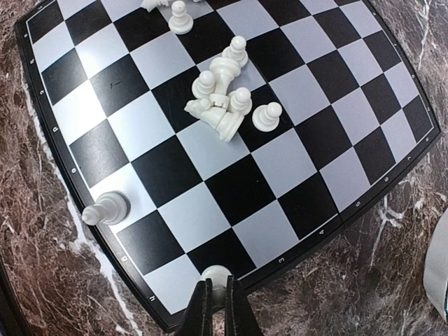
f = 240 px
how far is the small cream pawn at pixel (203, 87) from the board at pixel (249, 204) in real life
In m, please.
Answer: Close to 0.07 m.
